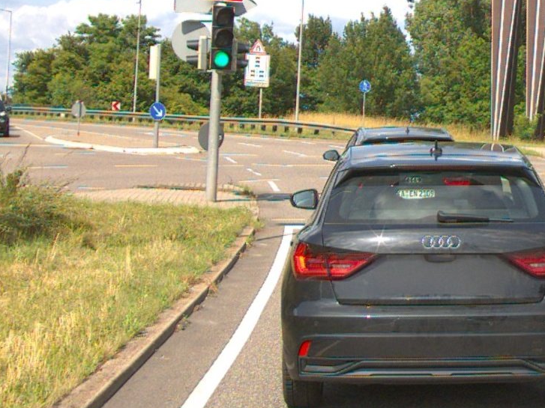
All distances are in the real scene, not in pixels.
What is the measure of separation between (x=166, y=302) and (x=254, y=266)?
150 inches

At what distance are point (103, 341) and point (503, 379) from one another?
117 inches

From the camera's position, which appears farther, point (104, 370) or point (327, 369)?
point (104, 370)

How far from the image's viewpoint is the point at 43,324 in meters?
8.37

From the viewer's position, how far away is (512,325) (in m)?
6.16

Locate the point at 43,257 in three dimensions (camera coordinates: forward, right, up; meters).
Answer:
(11.32, -2.02, -0.45)

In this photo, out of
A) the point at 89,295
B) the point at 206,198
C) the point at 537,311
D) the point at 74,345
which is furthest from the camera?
the point at 206,198

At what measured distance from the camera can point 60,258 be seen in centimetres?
1178

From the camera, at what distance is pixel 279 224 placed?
1882 centimetres

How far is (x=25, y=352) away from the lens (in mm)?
7679

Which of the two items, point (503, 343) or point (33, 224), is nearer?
point (503, 343)

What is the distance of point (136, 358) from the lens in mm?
7829

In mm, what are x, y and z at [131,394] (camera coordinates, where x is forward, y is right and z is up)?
(7271, -799, -1044)

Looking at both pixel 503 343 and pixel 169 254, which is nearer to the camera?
pixel 503 343

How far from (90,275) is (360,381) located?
5264 mm

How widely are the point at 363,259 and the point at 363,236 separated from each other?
0.11 metres

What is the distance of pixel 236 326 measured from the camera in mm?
9543

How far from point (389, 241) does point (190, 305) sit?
4164 mm

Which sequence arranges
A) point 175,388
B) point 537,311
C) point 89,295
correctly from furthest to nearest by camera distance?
point 89,295 > point 175,388 > point 537,311

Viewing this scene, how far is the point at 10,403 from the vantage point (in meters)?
6.39

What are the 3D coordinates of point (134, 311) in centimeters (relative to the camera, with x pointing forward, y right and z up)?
(883, -96, -71)

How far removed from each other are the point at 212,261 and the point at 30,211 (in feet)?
6.75

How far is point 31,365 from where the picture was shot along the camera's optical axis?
23.8ft
